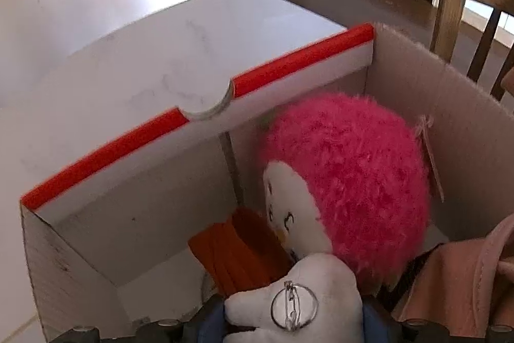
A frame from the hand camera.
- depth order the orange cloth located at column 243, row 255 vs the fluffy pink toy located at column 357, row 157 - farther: orange cloth
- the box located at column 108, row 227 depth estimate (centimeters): 19
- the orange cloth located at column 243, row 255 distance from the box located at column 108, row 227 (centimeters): 8
